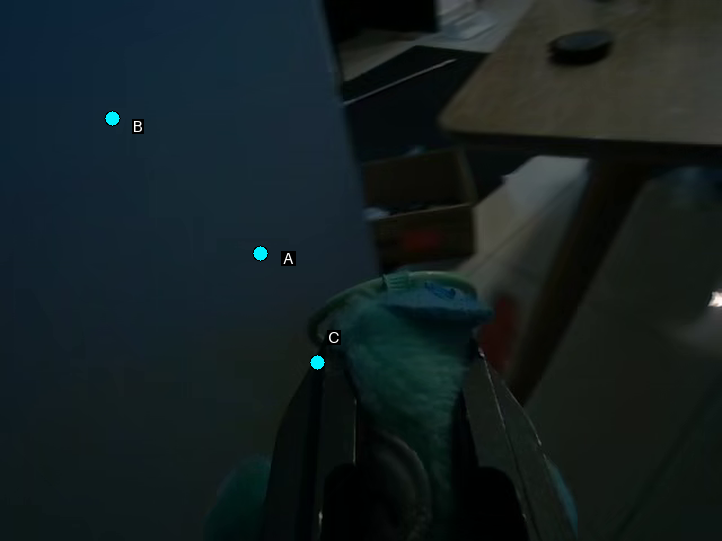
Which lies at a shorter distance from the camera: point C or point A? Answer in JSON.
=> {"estimate": "point C"}
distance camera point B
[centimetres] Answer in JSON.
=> {"estimate_cm": 23.7}
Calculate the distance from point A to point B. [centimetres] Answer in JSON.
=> {"estimate_cm": 13.3}
